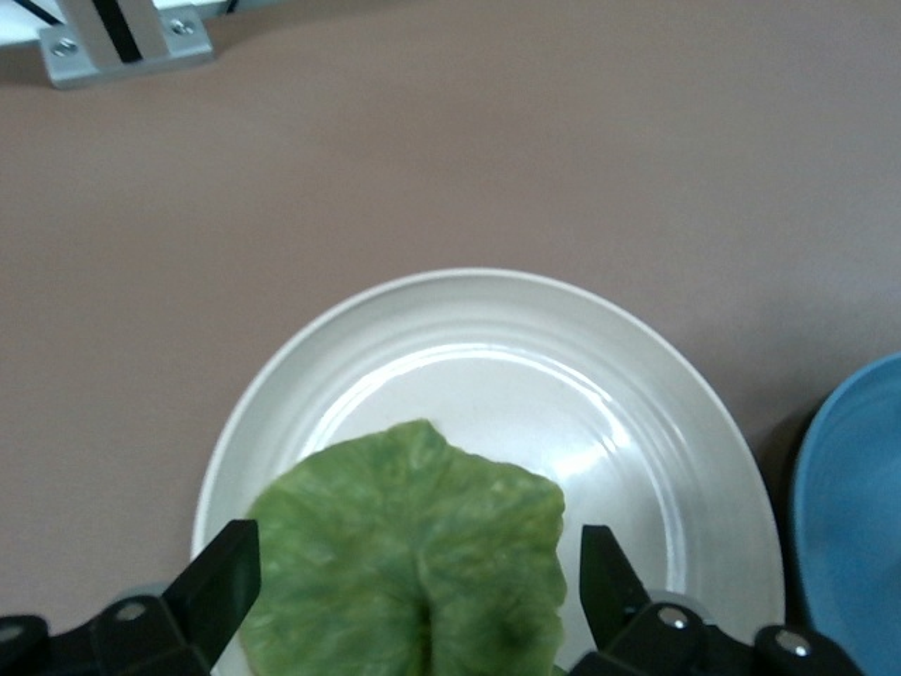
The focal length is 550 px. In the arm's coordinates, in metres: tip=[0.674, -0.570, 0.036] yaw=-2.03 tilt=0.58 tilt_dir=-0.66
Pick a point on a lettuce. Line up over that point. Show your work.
Lettuce: pixel (407, 547)
Spot straight below the gripper: (419, 552)
Gap right in the image ~ -0.003 m
Gap up in the image ~ 0.002 m
Image right, in the arm's axes = (cos(yaw), sin(yaw)) = (cos(-2.03), sin(-2.03)) = (-0.443, -0.896)
Image up, in the arm's axes = (-sin(yaw), cos(yaw)) = (0.896, -0.443)
Move = gap right * image right + gap up * image up = -0.003 * (-0.443, -0.896) + 0.002 * (0.896, -0.443) = (0.003, 0.002) m
Target = tip + move = (0.674, -0.570) + (0.003, 0.002) = (0.677, -0.568) m
Distance to move = sqrt(0.003**2 + 0.002**2) = 0.004 m
Lined up before the move (within 0.02 m)? 0.004 < 0.02, so yes
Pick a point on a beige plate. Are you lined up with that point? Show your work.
Beige plate: pixel (493, 340)
Spot straight below the gripper: (419, 552)
Gap right in the image ~ 0.031 m
Gap up in the image ~ 0.086 m
Image right, in the arm's axes = (cos(yaw), sin(yaw)) = (cos(-2.03), sin(-2.03)) = (-0.443, -0.896)
Image up, in the arm's axes = (-sin(yaw), cos(yaw)) = (0.896, -0.443)
Move = gap right * image right + gap up * image up = 0.031 * (-0.443, -0.896) + 0.086 * (0.896, -0.443) = (0.063, -0.066) m
Target = tip + move = (0.674, -0.570) + (0.063, -0.066) = (0.737, -0.636) m
Distance to move = sqrt(0.063**2 + (-0.066)**2) = 0.091 m
Lined up (within 0.02 m)? 0.091 >= 0.02, so no
